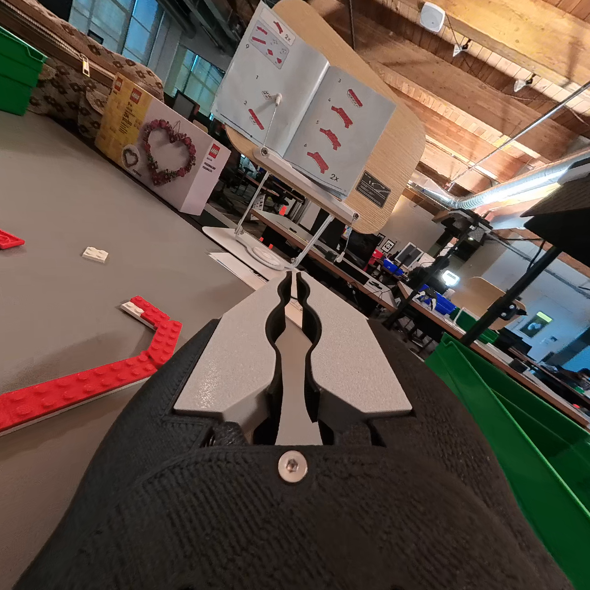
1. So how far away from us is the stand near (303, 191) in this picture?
421 mm
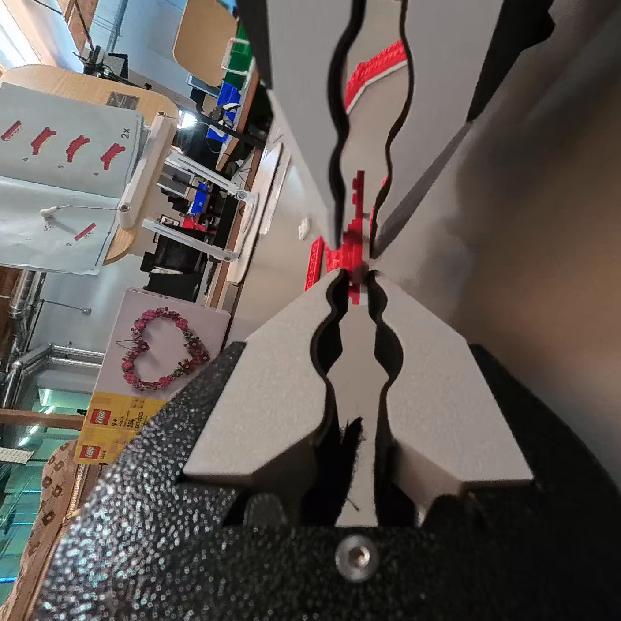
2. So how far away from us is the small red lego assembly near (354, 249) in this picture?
136 mm
